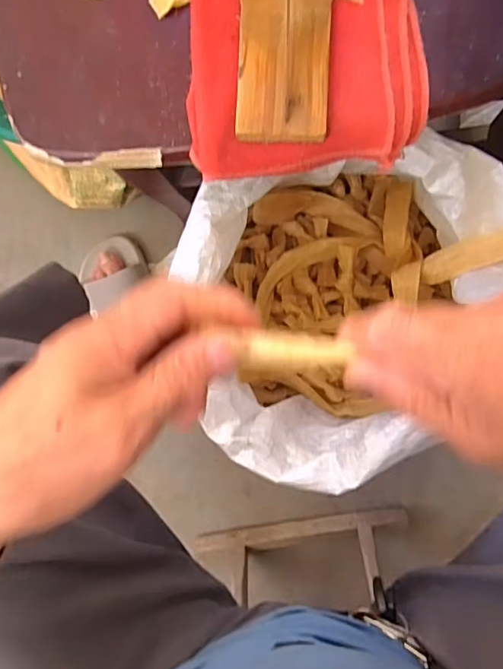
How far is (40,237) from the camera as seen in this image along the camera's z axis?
83.2 cm

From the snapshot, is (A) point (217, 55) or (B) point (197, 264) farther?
(B) point (197, 264)

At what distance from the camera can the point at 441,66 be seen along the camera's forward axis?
1.115 feet

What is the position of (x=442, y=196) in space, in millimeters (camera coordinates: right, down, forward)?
(168, -122, 443)

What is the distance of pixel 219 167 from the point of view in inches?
13.99

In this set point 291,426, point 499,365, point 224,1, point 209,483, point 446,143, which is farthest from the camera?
point 209,483

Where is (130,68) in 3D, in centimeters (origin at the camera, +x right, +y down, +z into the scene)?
(-8.6, -19.0, 36.2)

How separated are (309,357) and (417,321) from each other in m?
0.05

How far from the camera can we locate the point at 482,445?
21.2cm

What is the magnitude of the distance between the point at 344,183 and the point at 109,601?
1.539ft

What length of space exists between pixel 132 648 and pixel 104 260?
53.9cm

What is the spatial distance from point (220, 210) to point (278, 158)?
0.08 metres

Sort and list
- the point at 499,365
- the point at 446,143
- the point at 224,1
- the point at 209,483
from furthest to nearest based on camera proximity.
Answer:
1. the point at 209,483
2. the point at 446,143
3. the point at 224,1
4. the point at 499,365

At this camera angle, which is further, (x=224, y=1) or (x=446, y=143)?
(x=446, y=143)

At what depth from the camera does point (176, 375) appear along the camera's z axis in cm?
21.8

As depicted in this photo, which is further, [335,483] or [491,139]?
[491,139]

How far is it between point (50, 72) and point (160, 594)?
395 mm

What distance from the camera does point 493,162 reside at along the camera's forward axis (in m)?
0.43

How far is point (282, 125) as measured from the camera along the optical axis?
13.08 inches

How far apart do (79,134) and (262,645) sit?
371mm

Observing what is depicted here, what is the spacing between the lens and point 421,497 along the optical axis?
2.531 ft

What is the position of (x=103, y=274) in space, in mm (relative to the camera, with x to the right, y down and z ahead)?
(-220, -92, 783)

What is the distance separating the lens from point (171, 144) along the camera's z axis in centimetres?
36.3
